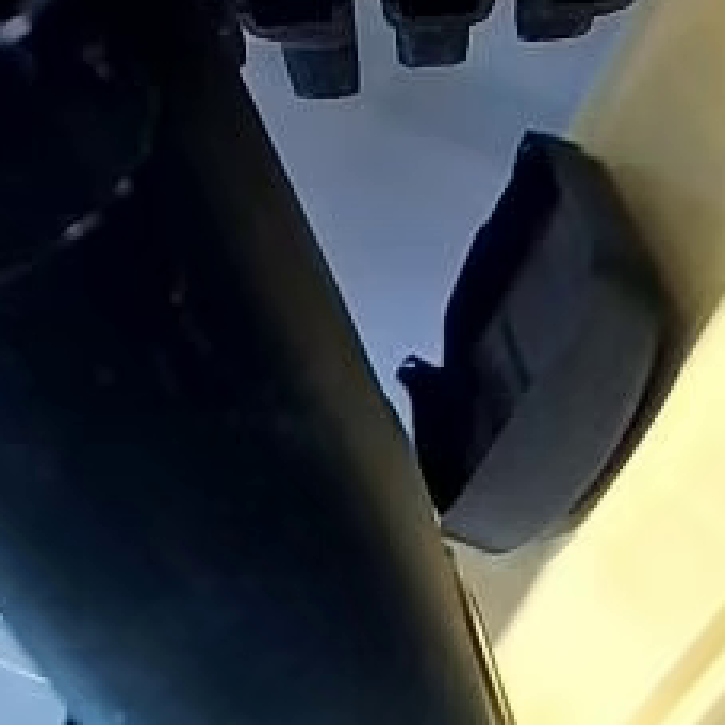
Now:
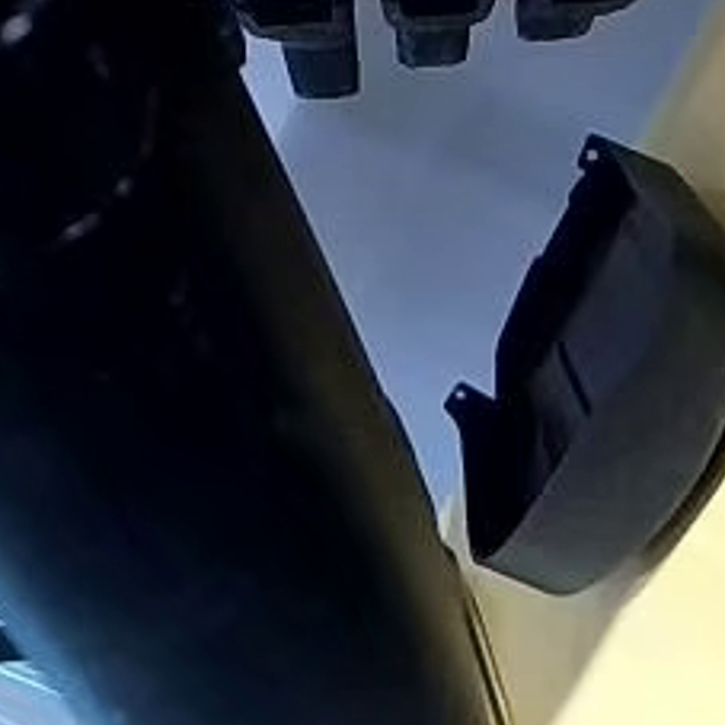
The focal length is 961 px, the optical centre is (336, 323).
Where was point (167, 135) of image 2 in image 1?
on the gripper
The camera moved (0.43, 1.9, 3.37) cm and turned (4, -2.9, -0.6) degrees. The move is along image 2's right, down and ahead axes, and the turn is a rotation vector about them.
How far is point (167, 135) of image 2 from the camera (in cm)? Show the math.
Same point in image 1: it moves with the camera, so can't triangulate
Estimated depth ≈ 4.8 cm
